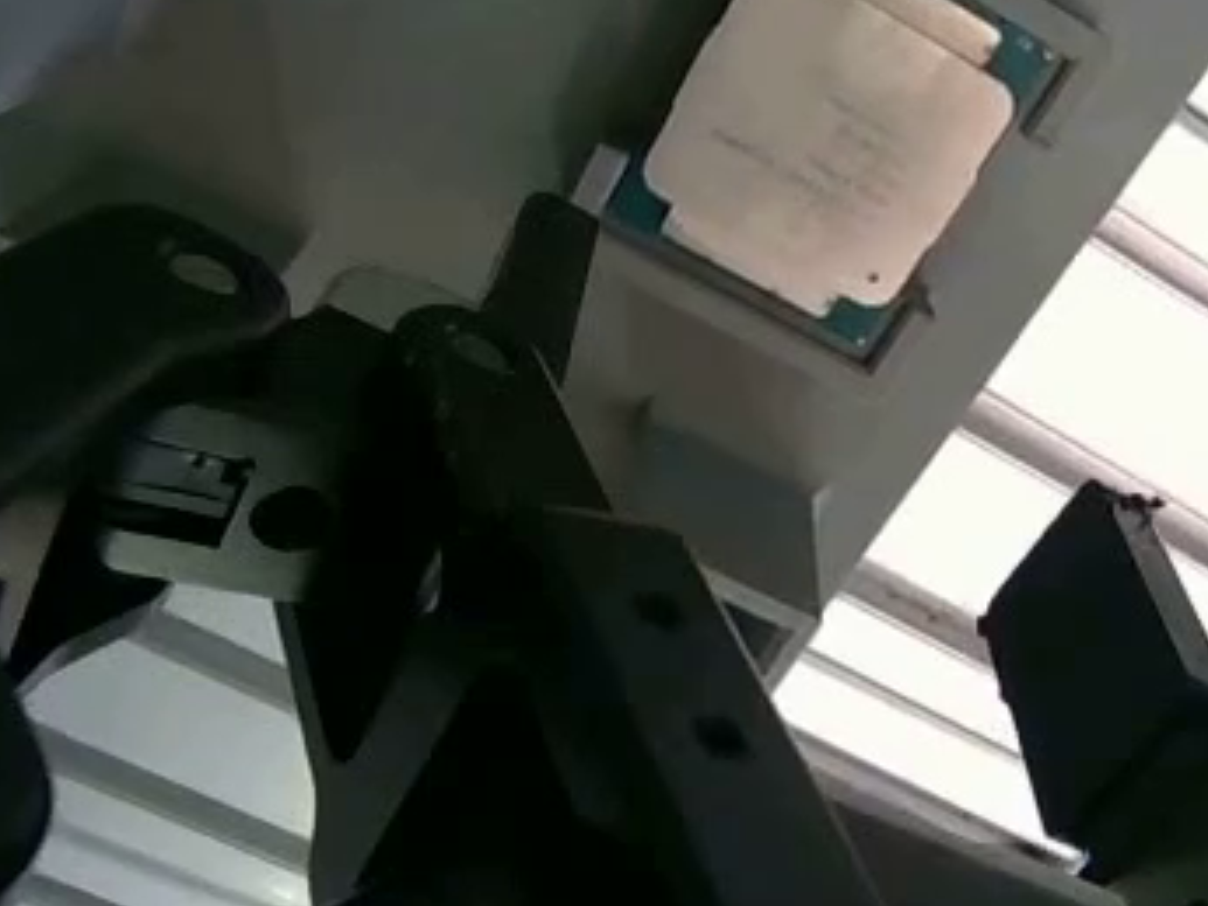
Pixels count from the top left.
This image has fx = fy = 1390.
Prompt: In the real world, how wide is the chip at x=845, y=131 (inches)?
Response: 1.7 inches wide.

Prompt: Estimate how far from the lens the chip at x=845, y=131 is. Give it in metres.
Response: I'd say 0.196 metres.

